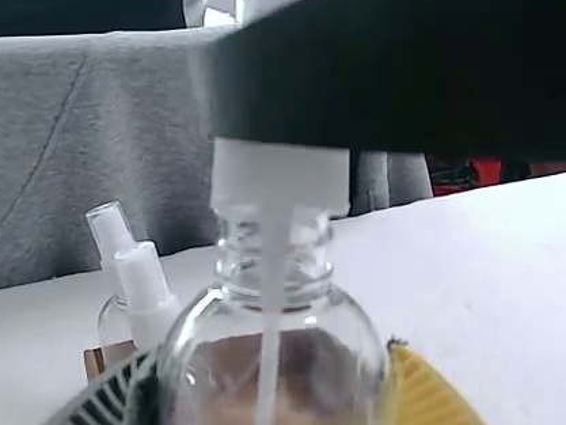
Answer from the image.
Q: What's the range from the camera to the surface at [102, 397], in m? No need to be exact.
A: 0.10
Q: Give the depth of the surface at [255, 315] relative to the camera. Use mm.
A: 103
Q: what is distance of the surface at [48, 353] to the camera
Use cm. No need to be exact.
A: 43
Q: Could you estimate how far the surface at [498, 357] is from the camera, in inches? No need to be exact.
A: 16
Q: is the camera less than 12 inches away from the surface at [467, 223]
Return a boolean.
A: false
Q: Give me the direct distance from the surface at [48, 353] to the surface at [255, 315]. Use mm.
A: 371
